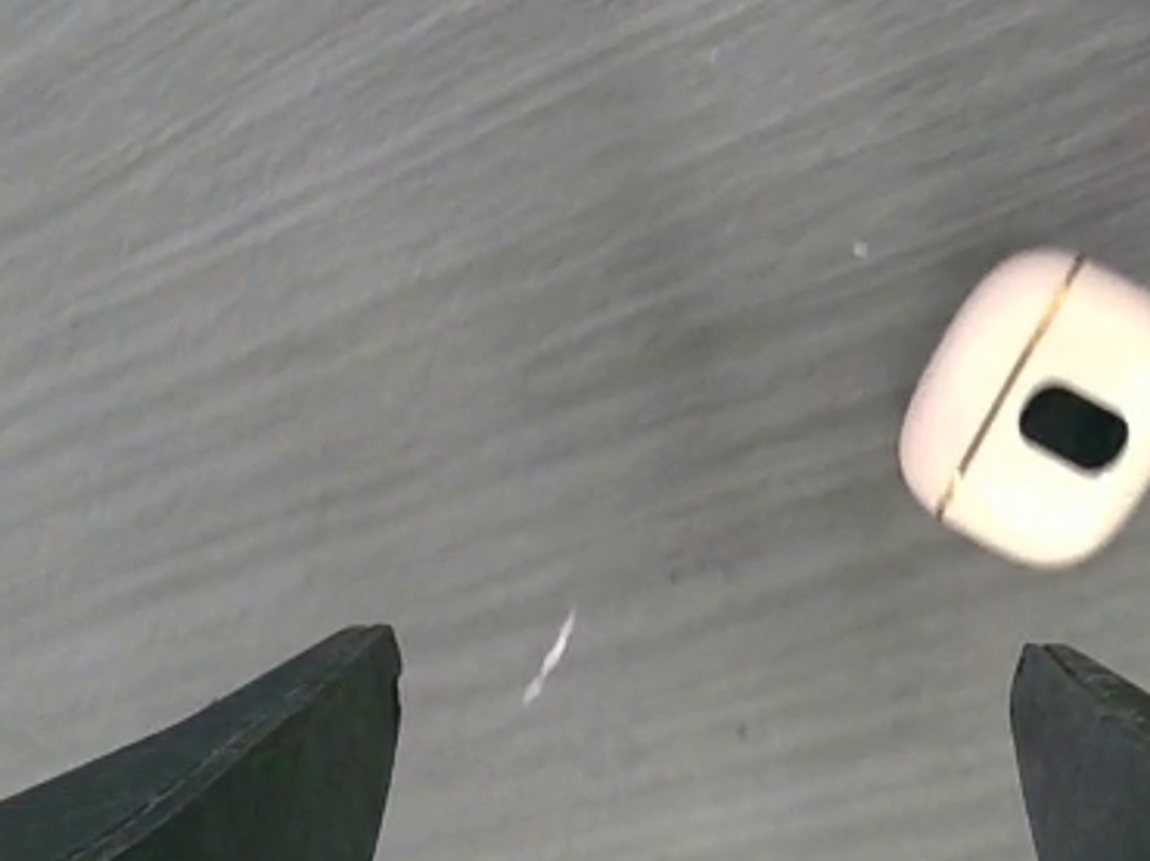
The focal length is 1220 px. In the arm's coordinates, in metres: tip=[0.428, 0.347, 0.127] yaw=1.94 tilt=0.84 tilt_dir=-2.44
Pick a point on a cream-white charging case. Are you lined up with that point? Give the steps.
Cream-white charging case: at (1052, 402)
Where the gripper would land if lowered vertically: (887, 577)
Gap right in the picture: about 0.033 m
Gap up in the picture: about 0.035 m
Picture right, in the arm's axes = (cos(yaw), sin(yaw)) = (cos(1.94), sin(1.94)) = (-0.361, 0.933)
Picture up, in the arm's axes = (-sin(yaw), cos(yaw)) = (-0.933, -0.361)
Move = gap right * picture right + gap up * picture up = 0.033 * (-0.361, 0.933) + 0.035 * (-0.933, -0.361) = (-0.045, 0.018) m
New position = tip + move = (0.428, 0.347) + (-0.045, 0.018) = (0.383, 0.365) m
Length of the move = sqrt((-0.045)^2 + 0.018^2) = 0.048 m
Lined up (within 0.02 m)? 0.048 >= 0.02, so no
